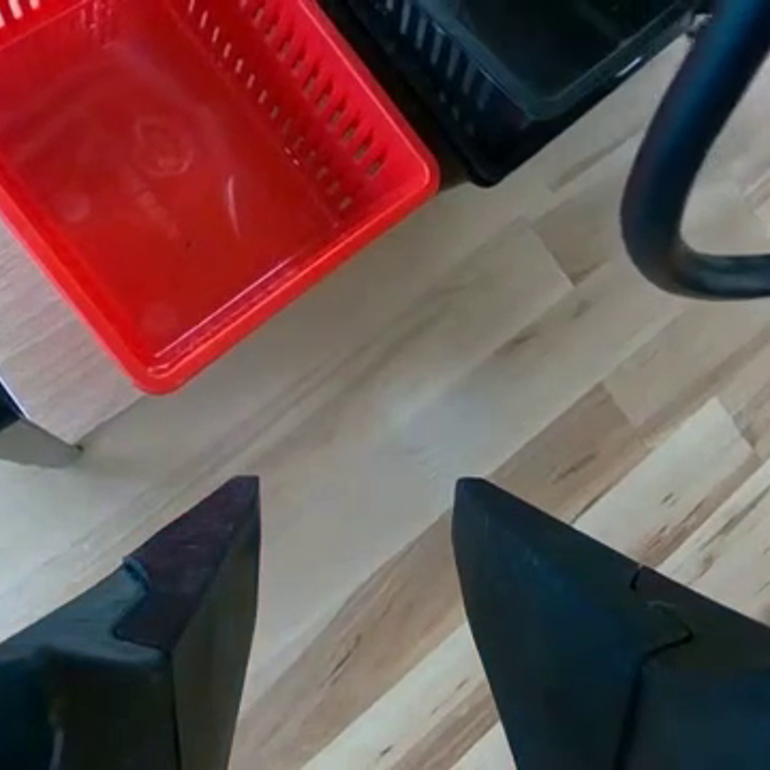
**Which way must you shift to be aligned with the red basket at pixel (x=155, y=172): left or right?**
left

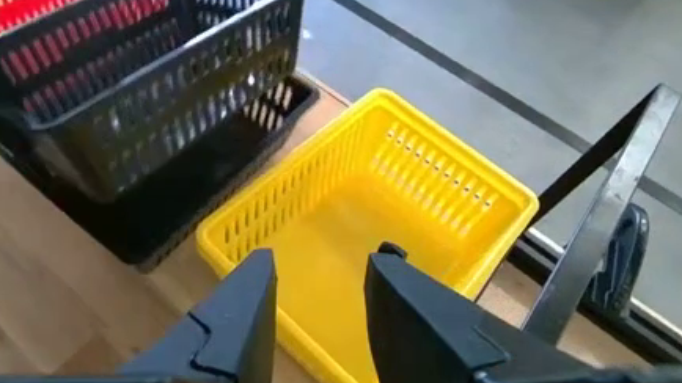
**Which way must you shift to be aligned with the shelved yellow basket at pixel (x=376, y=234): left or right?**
right

